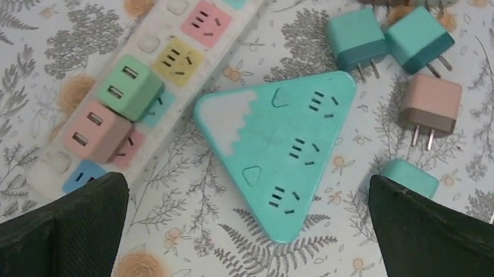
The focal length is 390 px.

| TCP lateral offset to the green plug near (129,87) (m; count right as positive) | -0.085 |
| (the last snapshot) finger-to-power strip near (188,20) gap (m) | 0.228 |
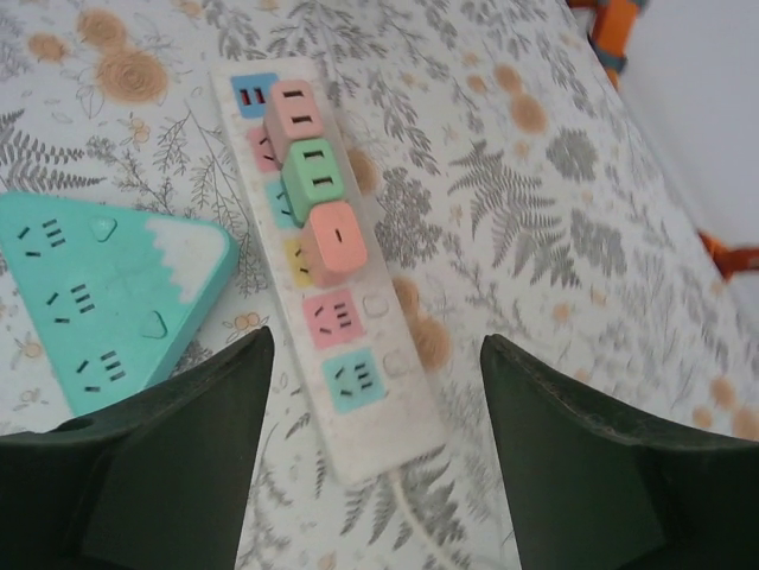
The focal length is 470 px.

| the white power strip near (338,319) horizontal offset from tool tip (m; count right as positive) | -0.027 |
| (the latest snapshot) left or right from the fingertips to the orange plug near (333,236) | left |
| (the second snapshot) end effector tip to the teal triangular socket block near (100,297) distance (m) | 0.193 |
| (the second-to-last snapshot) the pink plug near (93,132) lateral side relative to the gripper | left |
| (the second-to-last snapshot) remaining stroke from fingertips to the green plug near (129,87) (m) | 0.127 |
